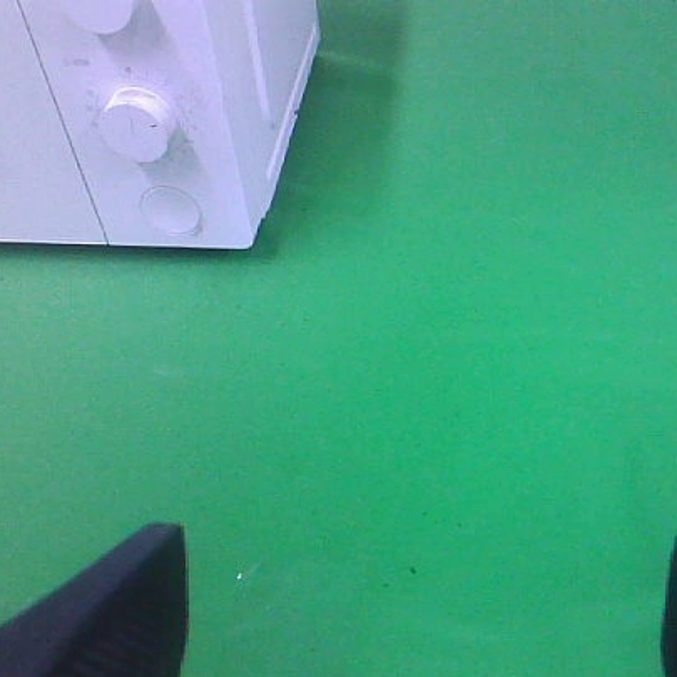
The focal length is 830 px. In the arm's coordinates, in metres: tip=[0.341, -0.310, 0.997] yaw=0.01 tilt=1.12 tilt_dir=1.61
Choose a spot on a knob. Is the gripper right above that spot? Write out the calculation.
Knob: at (139, 124)
Going straight down, the gripper lands: below the image
Error right in the image ~ -0.157 m
Error up in the image ~ 0.338 m
Image right, in the arm's axes = (cos(yaw), sin(yaw)) = (cos(0.01), sin(0.01)) = (1.000, 0.010)
Image up, in the arm's axes = (-sin(yaw), cos(yaw)) = (-0.010, 1.000)
Move = error right * image right + error up * image up = -0.157 * (1.000, 0.010) + 0.338 * (-0.010, 1.000) = (-0.160, 0.336) m
Goal = tip + move = (0.341, -0.310) + (-0.160, 0.336) = (0.181, 0.026) m
Distance to move = sqrt((-0.160)**2 + 0.336**2) = 0.372 m
Lined up (within 0.02 m)? 0.372 >= 0.02, so no
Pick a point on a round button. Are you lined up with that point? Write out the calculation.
Round button: at (169, 208)
Going straight down, the gripper lands: below the image
Error right in the image ~ -0.162 m
Error up in the image ~ 0.355 m
Image right, in the arm's axes = (cos(yaw), sin(yaw)) = (cos(0.01), sin(0.01)) = (1.000, 0.010)
Image up, in the arm's axes = (-sin(yaw), cos(yaw)) = (-0.010, 1.000)
Move = error right * image right + error up * image up = -0.162 * (1.000, 0.010) + 0.355 * (-0.010, 1.000) = (-0.166, 0.353) m
Goal = tip + move = (0.341, -0.310) + (-0.166, 0.353) = (0.175, 0.043) m
Distance to move = sqrt((-0.166)**2 + 0.353**2) = 0.390 m
Lined up (within 0.02 m)? 0.390 >= 0.02, so no
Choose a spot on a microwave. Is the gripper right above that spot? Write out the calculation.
Microwave: at (64, 121)
Going straight down, the gripper lands: below the image
Error right in the image ~ -0.204 m
Error up in the image ~ 0.357 m
Image right, in the arm's axes = (cos(yaw), sin(yaw)) = (cos(0.01), sin(0.01)) = (1.000, 0.010)
Image up, in the arm's axes = (-sin(yaw), cos(yaw)) = (-0.010, 1.000)
Move = error right * image right + error up * image up = -0.204 * (1.000, 0.010) + 0.357 * (-0.010, 1.000) = (-0.208, 0.355) m
Goal = tip + move = (0.341, -0.310) + (-0.208, 0.355) = (0.133, 0.045) m
Distance to move = sqrt((-0.208)**2 + 0.355**2) = 0.411 m
Lined up (within 0.02 m)? 0.411 >= 0.02, so no
